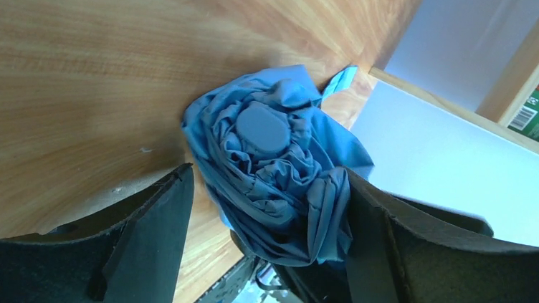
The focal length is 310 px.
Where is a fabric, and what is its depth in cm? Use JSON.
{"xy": [272, 149], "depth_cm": 13.3}
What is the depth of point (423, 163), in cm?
72.0
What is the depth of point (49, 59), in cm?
7.3
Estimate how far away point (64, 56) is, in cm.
7.6
